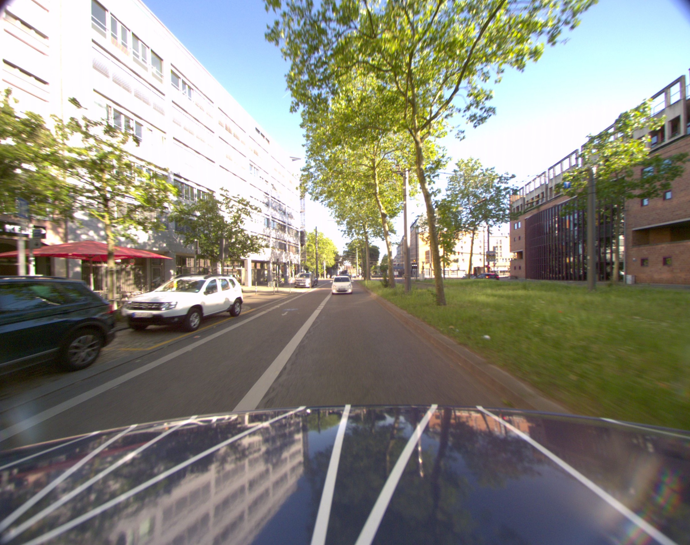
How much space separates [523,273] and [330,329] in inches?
2412

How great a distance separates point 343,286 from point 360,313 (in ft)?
31.2

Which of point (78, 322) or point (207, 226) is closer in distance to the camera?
point (78, 322)

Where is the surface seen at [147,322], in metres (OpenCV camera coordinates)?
(-4.94, 1.26, 6.45)

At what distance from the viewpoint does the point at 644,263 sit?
28797mm

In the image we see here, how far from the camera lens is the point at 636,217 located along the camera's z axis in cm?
2858

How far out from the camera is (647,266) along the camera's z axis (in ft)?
89.4

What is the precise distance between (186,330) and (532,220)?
5517cm

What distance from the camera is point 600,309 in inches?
361

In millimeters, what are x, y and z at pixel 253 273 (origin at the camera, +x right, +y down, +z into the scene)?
(-14118, 165, 39805)

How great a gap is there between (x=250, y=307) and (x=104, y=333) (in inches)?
347

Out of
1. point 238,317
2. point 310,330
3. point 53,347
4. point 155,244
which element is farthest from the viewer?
point 155,244

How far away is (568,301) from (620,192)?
957cm

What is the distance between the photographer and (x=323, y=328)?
8.07m

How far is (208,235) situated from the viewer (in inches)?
875

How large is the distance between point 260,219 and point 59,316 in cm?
3513

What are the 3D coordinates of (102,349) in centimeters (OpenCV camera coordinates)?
(-460, 145, 489)

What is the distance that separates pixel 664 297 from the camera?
10.2m

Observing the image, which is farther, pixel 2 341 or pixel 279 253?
pixel 279 253

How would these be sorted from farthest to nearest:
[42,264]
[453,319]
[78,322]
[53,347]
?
[42,264] > [453,319] > [78,322] > [53,347]

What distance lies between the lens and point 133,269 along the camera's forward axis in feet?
74.0

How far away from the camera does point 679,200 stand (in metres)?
24.1
